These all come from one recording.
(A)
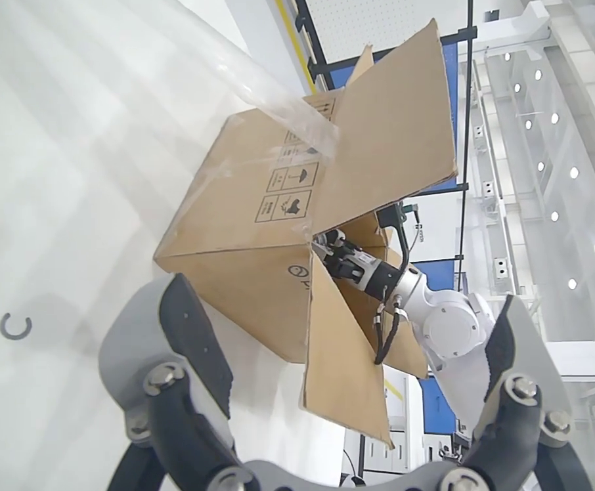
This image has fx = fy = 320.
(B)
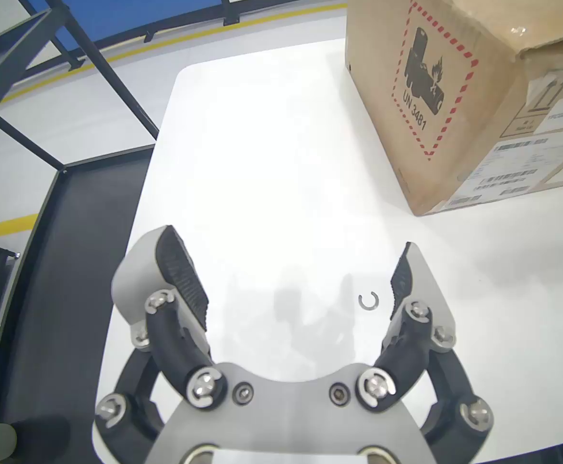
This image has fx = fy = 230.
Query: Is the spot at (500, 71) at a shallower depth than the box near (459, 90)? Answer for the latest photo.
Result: yes
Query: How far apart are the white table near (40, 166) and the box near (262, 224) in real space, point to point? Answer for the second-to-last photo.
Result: about 0.16 m
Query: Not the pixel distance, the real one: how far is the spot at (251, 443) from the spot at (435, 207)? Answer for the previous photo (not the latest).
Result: about 3.43 m
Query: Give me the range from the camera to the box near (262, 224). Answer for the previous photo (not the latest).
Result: about 0.28 m
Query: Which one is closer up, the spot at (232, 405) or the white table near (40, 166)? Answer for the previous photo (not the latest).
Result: the white table near (40, 166)
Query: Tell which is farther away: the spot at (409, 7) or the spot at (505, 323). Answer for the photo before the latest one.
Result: the spot at (409, 7)
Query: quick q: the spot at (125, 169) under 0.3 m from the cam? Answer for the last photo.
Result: no
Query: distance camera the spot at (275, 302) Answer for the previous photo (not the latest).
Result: about 0.34 m
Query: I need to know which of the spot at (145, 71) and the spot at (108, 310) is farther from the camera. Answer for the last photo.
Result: the spot at (145, 71)
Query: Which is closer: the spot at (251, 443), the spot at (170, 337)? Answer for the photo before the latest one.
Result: the spot at (170, 337)
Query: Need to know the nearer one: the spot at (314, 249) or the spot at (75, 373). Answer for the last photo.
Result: the spot at (314, 249)
